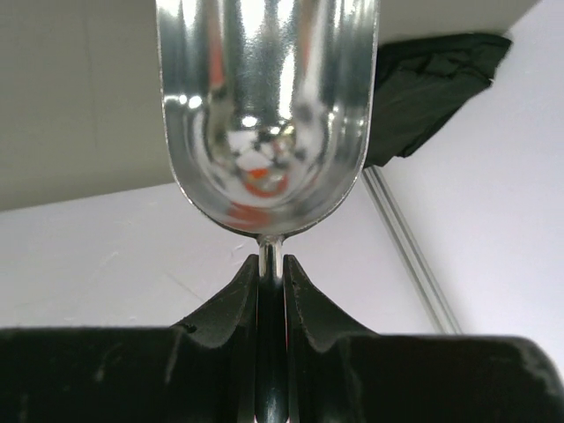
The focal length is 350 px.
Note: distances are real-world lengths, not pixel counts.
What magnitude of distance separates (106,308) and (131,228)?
4.48 inches

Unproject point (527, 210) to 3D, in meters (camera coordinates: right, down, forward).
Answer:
(0.362, -0.006, 0.503)

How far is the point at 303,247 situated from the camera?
600 mm

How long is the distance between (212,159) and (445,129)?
569mm

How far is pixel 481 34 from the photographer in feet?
1.46

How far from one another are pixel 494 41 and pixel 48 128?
54.0 cm

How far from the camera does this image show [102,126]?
1.120 ft

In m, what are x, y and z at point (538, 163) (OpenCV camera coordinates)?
(0.359, -0.072, 0.479)

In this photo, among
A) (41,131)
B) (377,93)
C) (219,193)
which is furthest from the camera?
(377,93)

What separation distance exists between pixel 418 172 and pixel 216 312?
637 mm

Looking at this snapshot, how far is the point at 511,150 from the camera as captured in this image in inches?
19.84

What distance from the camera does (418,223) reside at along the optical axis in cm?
67.2

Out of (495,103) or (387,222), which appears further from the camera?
(387,222)

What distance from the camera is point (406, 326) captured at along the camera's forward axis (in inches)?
24.54

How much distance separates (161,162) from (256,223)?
369 millimetres

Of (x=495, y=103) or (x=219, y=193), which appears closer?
(x=219, y=193)

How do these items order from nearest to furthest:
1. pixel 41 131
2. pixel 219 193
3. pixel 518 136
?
pixel 219 193 → pixel 41 131 → pixel 518 136

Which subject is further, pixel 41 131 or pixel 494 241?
pixel 494 241

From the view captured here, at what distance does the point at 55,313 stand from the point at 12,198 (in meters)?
0.15

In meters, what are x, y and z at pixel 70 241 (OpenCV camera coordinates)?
(-0.281, 0.037, 0.456)

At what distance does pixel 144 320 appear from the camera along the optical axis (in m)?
0.46

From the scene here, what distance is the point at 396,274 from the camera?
65.8cm

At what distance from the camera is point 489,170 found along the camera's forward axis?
1.760 feet
